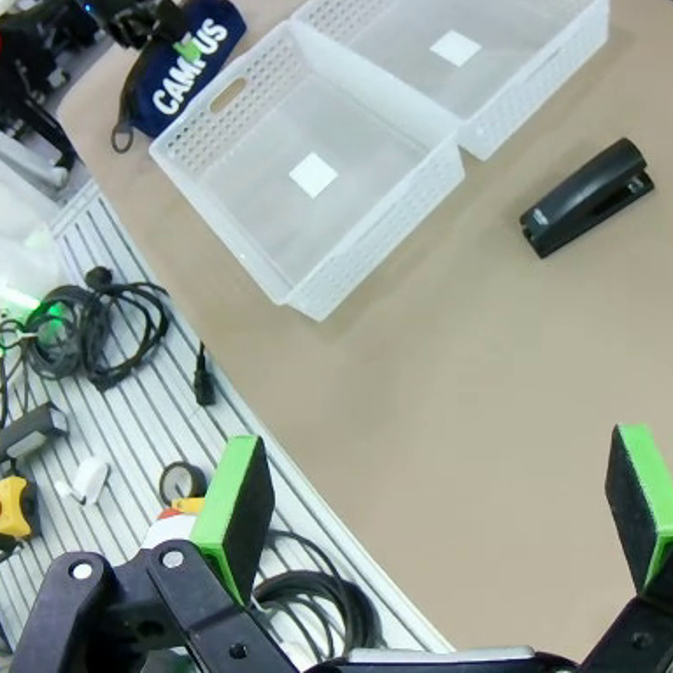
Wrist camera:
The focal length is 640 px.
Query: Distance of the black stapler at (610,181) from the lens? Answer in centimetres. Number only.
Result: 49.3
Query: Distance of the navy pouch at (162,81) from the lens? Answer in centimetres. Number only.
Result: 73.4
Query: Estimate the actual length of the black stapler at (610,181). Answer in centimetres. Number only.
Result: 11.6
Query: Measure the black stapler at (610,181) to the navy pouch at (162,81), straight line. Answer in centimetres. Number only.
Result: 56.4
